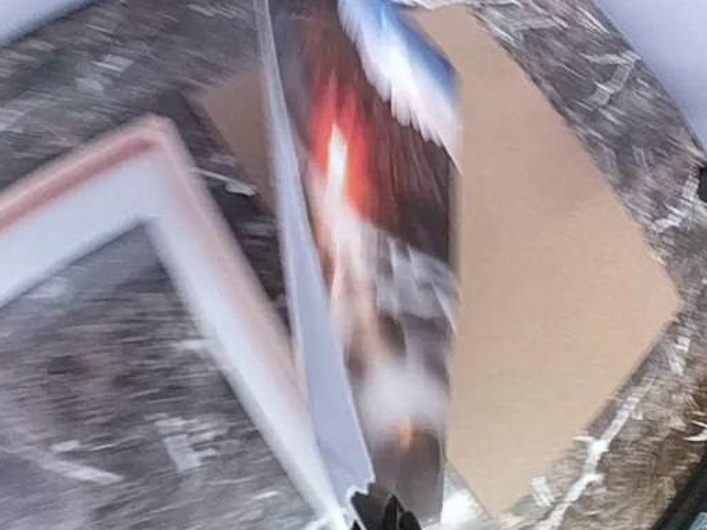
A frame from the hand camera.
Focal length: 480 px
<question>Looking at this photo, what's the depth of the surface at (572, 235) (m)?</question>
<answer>0.404</answer>
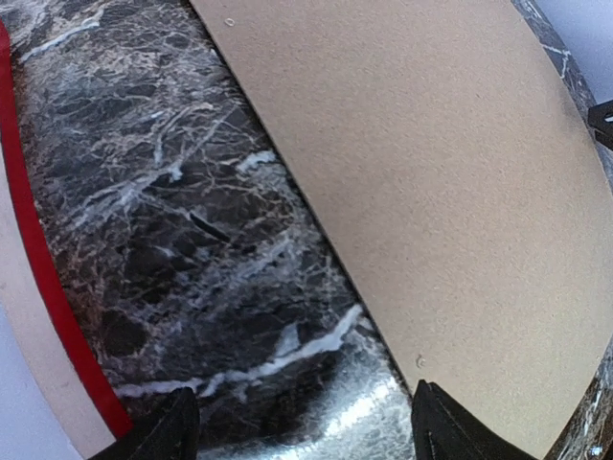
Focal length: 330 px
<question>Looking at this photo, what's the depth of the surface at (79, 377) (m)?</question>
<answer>0.089</answer>
